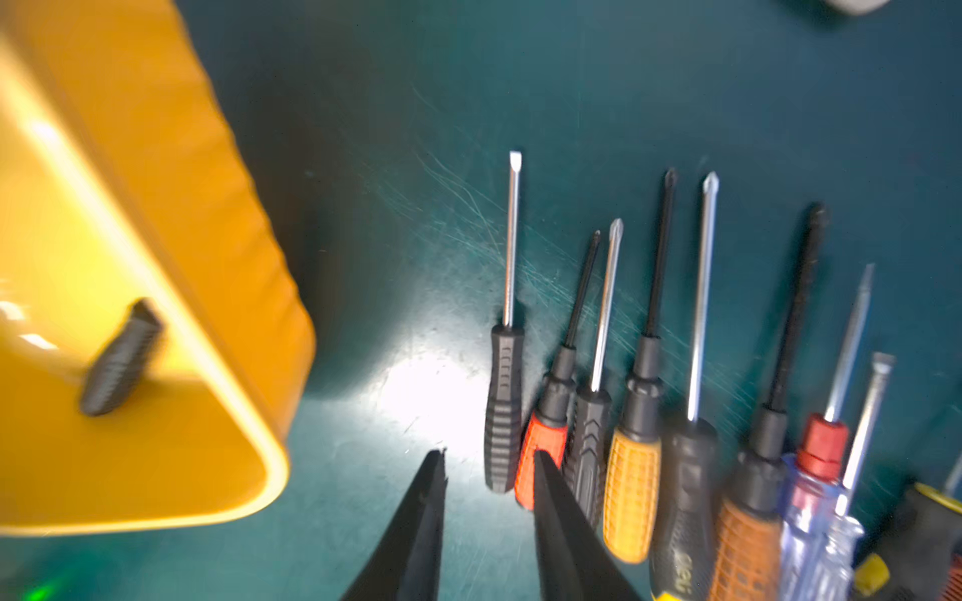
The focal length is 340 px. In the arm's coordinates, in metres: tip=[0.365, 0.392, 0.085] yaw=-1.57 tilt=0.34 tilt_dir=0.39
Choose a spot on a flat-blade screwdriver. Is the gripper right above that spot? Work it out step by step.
Flat-blade screwdriver: pixel (502, 420)
Spot straight below the gripper: (497, 391)
Gap right in the image ~ 0.003 m
Gap up in the image ~ -0.013 m
Image right, in the arm's axes = (cos(yaw), sin(yaw)) = (cos(-1.57), sin(-1.57)) = (0.001, -1.000)
Image up, in the arm's axes = (-sin(yaw), cos(yaw)) = (1.000, 0.001)
Move = gap right * image right + gap up * image up = 0.003 * (0.001, -1.000) + (-0.013) * (1.000, 0.001) = (-0.013, -0.003) m
Goal = tip + move = (0.365, 0.392) + (-0.013, -0.003) = (0.352, 0.389) m
Length of the move = sqrt((-0.013)**2 + (-0.003)**2) = 0.013 m
Lined up (within 0.02 m)? 0.013 < 0.02, so yes
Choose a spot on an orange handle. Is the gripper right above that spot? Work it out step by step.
Orange handle: pixel (749, 556)
Spot straight below the gripper: (497, 391)
Gap right in the image ~ 0.106 m
Gap up in the image ~ -0.056 m
Image right, in the arm's axes = (cos(yaw), sin(yaw)) = (cos(-1.57), sin(-1.57)) = (0.001, -1.000)
Image up, in the arm's axes = (-sin(yaw), cos(yaw)) = (1.000, 0.001)
Move = gap right * image right + gap up * image up = 0.106 * (0.001, -1.000) + (-0.056) * (1.000, 0.001) = (-0.056, -0.106) m
Goal = tip + move = (0.365, 0.392) + (-0.056, -0.106) = (0.309, 0.286) m
Length of the move = sqrt((-0.056)**2 + (-0.106)**2) = 0.120 m
Lined up (within 0.02 m)? 0.120 >= 0.02, so no
